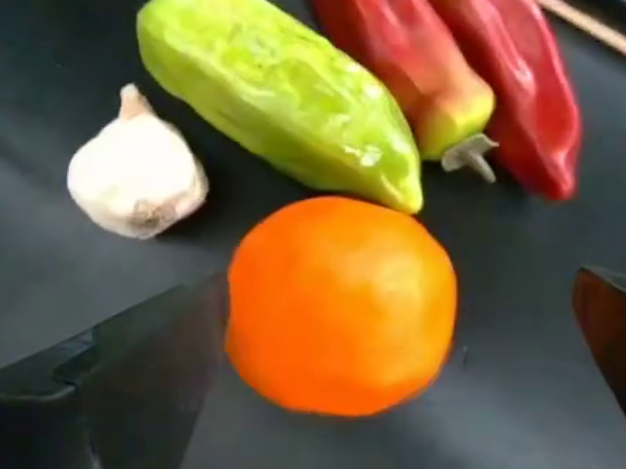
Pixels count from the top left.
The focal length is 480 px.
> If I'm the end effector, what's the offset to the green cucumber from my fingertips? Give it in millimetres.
That's 40 millimetres left, 36 millimetres up and 71 millimetres forward.
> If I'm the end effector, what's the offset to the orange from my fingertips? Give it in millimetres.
That's 16 millimetres left, 16 millimetres down and 18 millimetres forward.
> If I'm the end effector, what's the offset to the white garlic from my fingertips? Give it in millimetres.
That's 89 millimetres left, 8 millimetres up and 62 millimetres forward.
